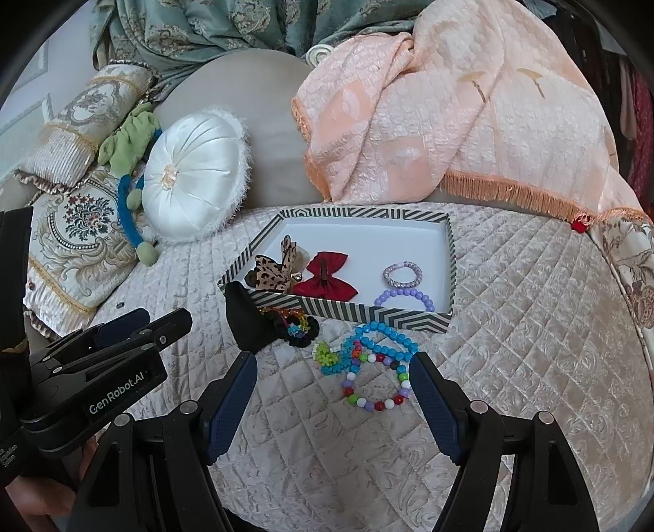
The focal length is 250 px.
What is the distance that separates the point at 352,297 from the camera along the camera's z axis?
1.098ft

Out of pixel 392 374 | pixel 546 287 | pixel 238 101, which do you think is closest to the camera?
pixel 392 374

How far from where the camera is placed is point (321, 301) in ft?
0.967

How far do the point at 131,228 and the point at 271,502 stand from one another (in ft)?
2.472

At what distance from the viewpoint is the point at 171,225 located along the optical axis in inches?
21.58

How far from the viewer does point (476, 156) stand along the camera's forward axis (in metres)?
0.383

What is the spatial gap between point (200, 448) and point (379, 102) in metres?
0.591

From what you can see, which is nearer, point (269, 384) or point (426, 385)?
point (426, 385)

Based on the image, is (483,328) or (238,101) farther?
(238,101)

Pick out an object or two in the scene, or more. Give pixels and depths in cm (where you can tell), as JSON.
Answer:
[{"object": "red velvet bow", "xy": [327, 274], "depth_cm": 35.1}, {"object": "black fabric pouch", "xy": [245, 323], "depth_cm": 29.0}, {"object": "white satin round cushion", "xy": [192, 180], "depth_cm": 50.3}, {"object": "lilac braided bracelet", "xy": [403, 274]}, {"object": "peach fringed throw", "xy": [429, 123], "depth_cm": 38.9}, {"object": "white floor", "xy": [497, 273], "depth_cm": 31.7}]

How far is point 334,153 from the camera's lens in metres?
0.485

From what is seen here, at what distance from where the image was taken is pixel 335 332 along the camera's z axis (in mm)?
303

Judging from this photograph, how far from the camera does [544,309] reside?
251mm

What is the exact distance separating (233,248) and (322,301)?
308mm

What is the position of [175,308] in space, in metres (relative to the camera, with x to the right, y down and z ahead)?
(-0.275, 0.031, 0.393)

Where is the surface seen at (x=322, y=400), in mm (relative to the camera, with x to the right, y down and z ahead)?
(-7, 111, 239)

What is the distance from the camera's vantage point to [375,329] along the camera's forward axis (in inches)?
11.37

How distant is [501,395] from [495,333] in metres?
0.082
